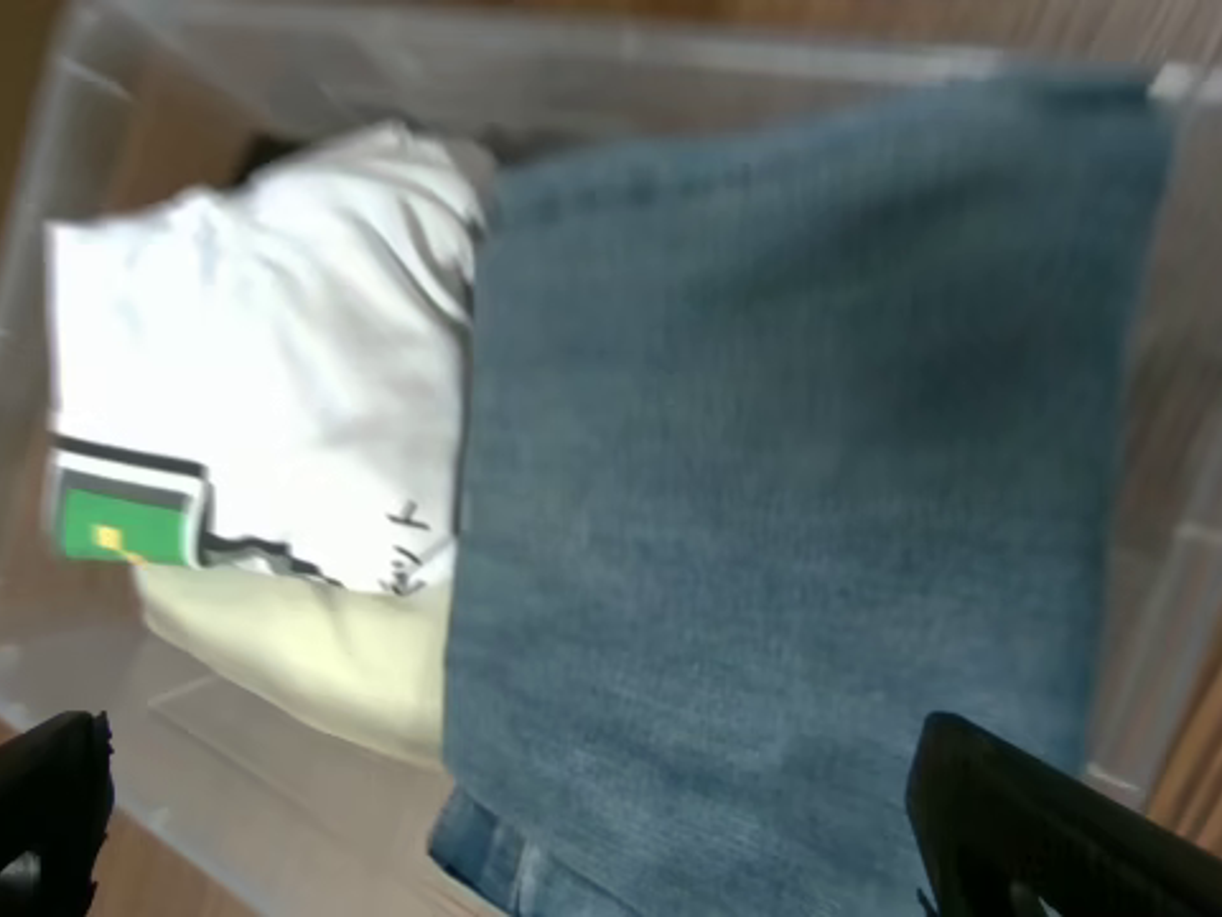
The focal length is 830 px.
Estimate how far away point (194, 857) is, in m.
0.260
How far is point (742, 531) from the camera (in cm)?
20.9
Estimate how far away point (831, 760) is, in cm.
19.3
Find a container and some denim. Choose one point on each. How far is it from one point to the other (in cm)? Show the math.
Container: pixel (291, 813), depth ≈ 28.5 cm
Denim: pixel (805, 309), depth ≈ 20.3 cm
Offset in the image plane ≈ 21.9 cm
Depth offset = 28.5 - 20.3 = 8.2 cm
Total distance = √(offset in the image plane² + depth offset²) = √(21.9² + 8.2²) = 23.4 cm
